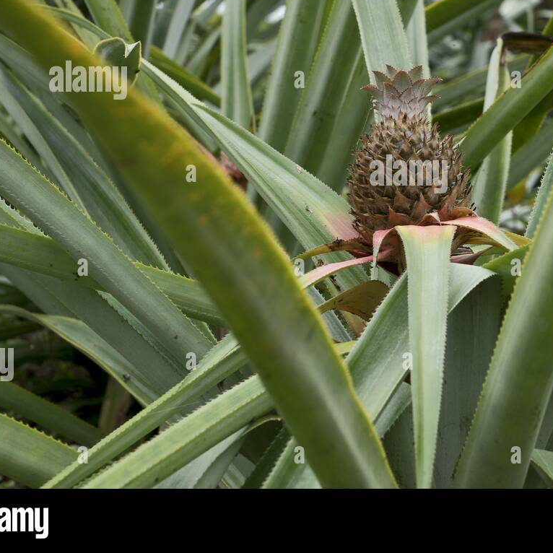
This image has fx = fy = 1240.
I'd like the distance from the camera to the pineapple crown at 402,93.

1037 mm

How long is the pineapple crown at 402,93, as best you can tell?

62 mm

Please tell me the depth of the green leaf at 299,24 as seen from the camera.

1274 mm

